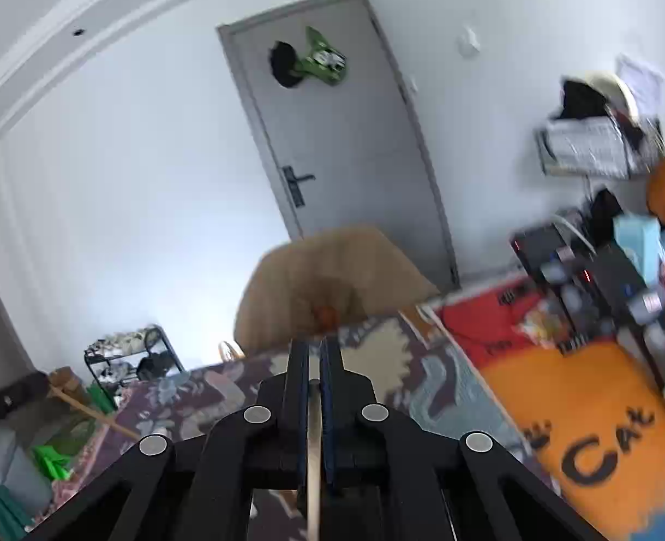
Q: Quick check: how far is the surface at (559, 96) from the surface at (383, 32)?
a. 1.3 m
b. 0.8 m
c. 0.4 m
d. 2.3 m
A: a
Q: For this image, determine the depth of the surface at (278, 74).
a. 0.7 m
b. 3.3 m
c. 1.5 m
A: c
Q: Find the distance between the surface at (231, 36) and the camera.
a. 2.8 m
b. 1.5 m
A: b
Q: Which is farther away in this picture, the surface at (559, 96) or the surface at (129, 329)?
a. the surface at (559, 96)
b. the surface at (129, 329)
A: b
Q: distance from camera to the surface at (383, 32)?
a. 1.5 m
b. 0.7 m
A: a
